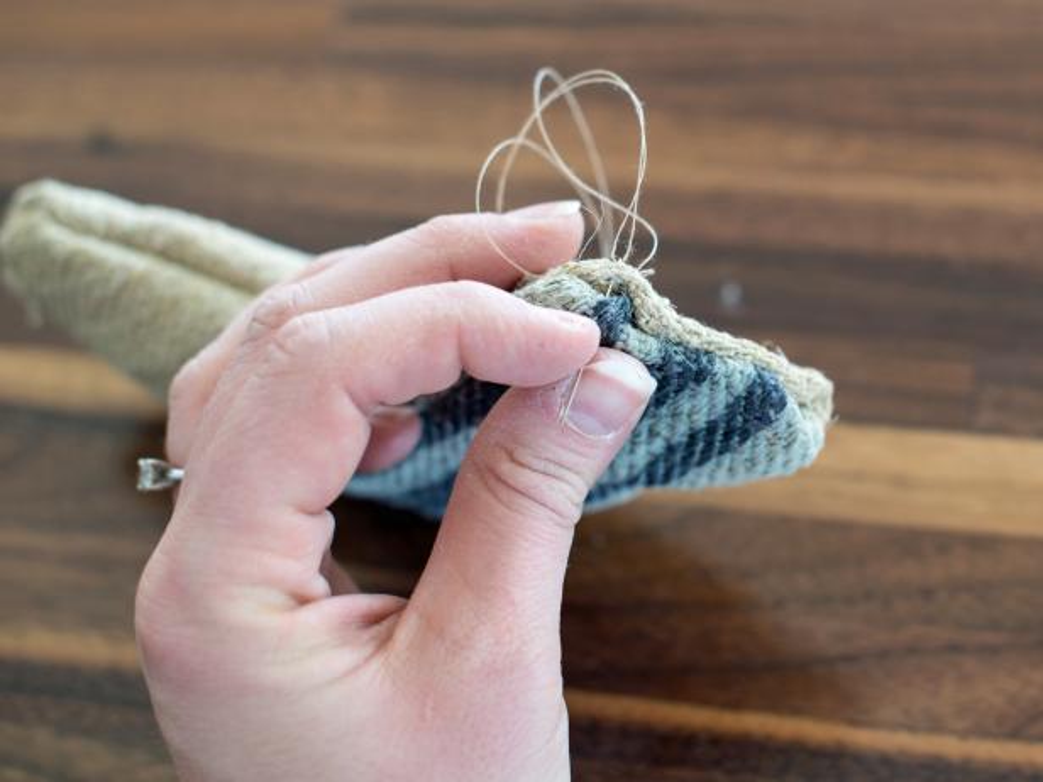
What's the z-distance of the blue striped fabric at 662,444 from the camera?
30.7 centimeters
